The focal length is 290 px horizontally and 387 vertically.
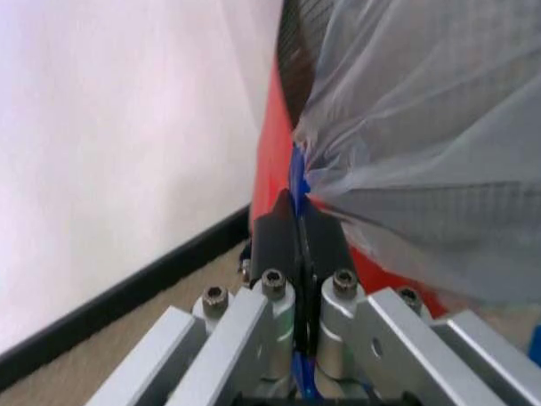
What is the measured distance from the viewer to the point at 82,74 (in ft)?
1.120

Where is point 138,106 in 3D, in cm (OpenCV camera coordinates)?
(-17.4, -9.6, 38.0)

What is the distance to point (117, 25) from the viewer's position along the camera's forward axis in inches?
13.29

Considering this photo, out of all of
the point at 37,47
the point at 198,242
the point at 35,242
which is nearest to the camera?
the point at 37,47

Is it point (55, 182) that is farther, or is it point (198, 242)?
point (198, 242)

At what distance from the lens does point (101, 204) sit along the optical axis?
1.337 feet

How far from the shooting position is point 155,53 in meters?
0.365

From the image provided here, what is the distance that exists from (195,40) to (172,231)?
0.735 ft

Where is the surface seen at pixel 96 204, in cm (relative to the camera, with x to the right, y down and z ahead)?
(-24.6, 0.2, 40.5)

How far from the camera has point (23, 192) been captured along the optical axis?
1.188 ft

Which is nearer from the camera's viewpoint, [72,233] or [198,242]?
[72,233]

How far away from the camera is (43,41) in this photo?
1.035 ft

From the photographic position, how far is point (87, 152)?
37.6 cm

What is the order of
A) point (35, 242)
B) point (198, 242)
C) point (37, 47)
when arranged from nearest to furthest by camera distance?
point (37, 47) < point (35, 242) < point (198, 242)

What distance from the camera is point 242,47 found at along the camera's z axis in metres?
0.407

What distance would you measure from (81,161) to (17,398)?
0.304 metres

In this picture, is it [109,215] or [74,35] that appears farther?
[109,215]

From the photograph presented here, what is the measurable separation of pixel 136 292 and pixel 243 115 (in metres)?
0.283

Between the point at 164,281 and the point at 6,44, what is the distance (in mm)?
313

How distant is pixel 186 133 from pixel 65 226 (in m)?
0.195

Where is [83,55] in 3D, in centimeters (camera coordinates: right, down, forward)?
(-21.9, -12.9, 33.5)

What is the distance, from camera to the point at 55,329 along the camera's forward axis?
0.445 m
